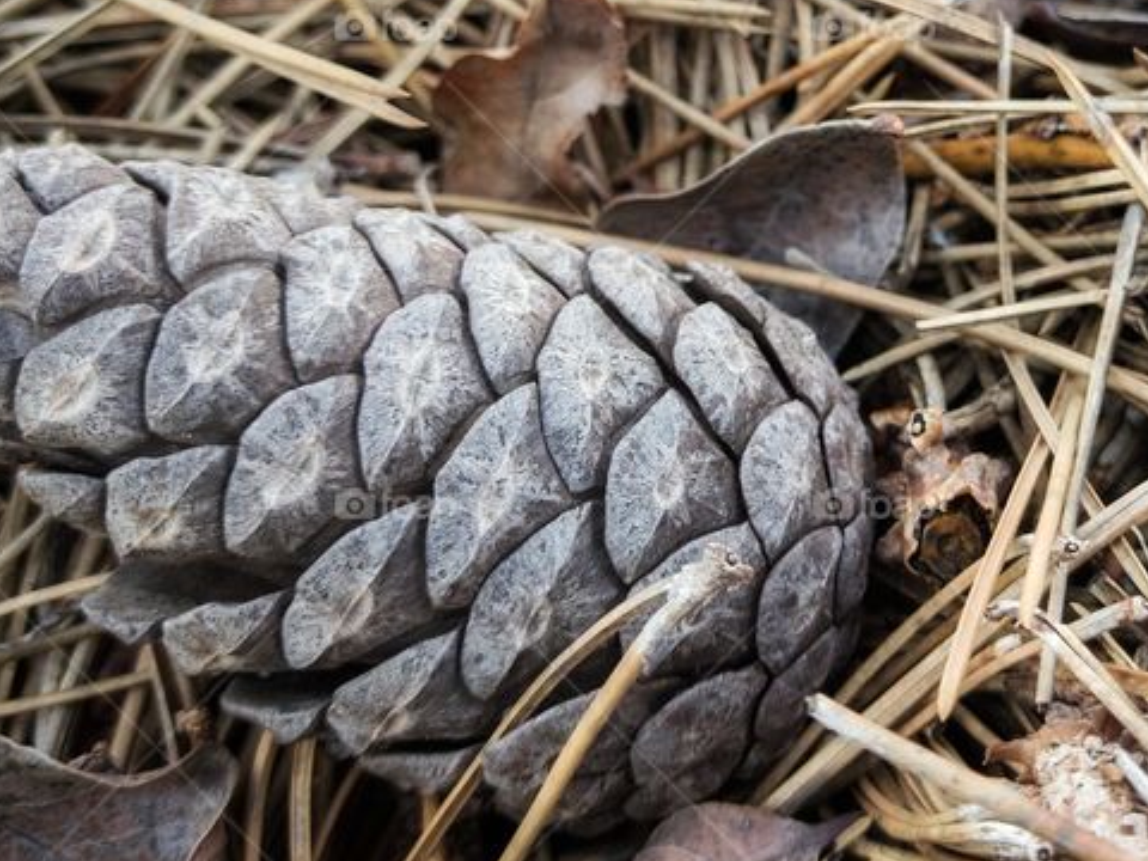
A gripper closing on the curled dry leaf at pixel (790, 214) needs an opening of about 2.2 cm.
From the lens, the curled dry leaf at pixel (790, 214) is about 19.1 cm away.
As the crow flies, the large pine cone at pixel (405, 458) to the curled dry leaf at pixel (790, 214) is 5.0 cm.
